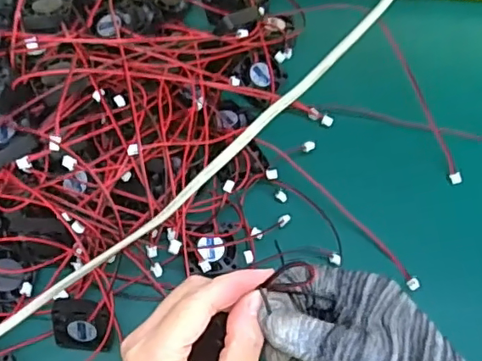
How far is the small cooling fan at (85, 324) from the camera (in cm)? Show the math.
Endpoints: (52, 326), (111, 326)
True size ≈ 4.1 cm
Apparent size = 111 − 52 = 59 px
Focal length ≈ 550 px
Depth = focal length × true size / apparent size = 550 × 4.1 / 59 = 38.2 cm
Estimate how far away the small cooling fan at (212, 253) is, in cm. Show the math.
Endpoints: (185, 251), (237, 251)
True size ≈ 3.8 cm
Apparent size = 237 − 185 = 52 px
Depth = focal length × true size / apparent size = 550 × 3.8 / 52 = 40.2 cm
